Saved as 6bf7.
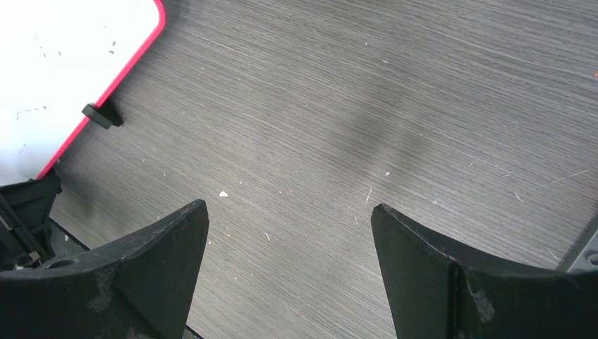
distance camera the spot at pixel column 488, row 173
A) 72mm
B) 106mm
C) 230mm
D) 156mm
C)

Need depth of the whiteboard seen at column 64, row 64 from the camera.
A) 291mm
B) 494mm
A)

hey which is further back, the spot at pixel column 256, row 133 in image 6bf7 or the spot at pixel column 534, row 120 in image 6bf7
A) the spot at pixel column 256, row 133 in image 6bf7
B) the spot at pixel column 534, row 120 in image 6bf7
A)

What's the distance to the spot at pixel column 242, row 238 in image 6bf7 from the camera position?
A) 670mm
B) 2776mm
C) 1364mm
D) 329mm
D)

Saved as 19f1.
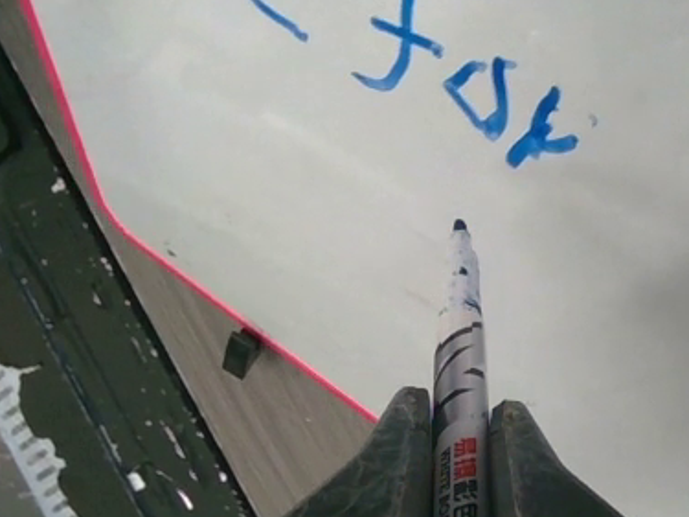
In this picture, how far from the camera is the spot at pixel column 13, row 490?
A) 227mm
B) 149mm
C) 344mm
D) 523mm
D)

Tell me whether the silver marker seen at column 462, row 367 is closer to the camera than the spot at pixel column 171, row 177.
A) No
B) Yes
B)

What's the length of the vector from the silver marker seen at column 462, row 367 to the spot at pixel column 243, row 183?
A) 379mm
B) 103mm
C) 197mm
C)

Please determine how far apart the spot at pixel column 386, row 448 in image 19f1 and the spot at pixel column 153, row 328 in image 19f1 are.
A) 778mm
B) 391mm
B)

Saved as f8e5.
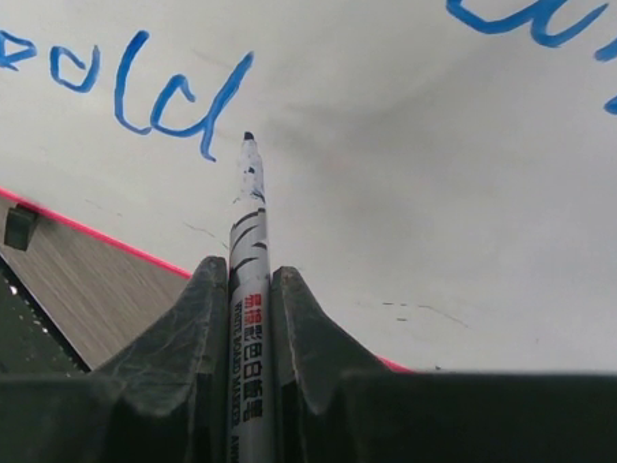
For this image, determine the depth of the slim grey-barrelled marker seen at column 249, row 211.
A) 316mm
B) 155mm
B)

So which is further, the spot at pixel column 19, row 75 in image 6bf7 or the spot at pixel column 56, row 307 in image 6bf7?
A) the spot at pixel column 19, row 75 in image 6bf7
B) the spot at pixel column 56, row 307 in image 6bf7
A)

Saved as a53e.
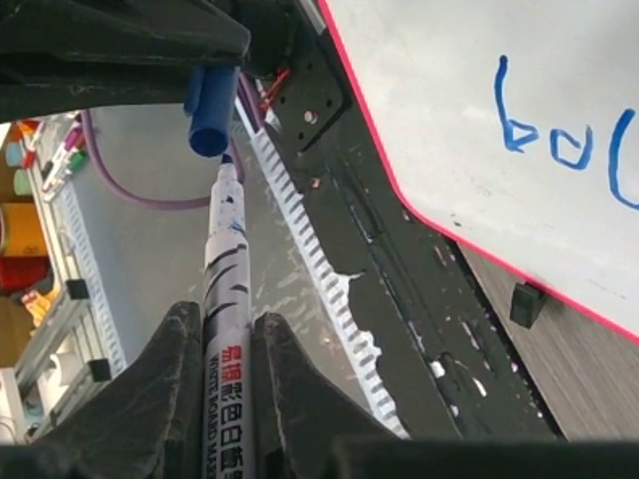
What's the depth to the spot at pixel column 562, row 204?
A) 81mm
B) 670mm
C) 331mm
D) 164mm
C)

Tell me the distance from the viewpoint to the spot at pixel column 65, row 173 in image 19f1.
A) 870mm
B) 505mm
B)

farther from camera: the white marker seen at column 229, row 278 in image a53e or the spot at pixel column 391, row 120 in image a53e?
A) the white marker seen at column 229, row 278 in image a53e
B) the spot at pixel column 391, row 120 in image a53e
B)

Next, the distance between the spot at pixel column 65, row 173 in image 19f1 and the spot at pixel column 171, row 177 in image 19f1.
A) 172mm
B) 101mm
A)

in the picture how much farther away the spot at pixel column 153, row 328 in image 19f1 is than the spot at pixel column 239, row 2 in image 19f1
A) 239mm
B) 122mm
A)

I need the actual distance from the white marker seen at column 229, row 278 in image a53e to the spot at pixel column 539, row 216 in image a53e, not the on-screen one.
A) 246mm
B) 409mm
A)

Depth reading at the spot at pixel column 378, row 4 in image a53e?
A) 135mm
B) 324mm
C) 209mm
B)

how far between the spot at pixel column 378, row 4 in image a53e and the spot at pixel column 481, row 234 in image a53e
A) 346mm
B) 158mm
B)

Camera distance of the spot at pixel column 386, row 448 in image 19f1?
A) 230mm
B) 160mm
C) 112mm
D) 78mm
C)

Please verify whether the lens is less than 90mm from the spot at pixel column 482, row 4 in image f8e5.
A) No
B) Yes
A)

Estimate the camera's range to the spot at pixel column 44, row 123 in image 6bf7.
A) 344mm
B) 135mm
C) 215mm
A)

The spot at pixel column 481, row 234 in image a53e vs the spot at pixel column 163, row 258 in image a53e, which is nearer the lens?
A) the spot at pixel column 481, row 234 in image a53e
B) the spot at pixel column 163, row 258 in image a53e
A)

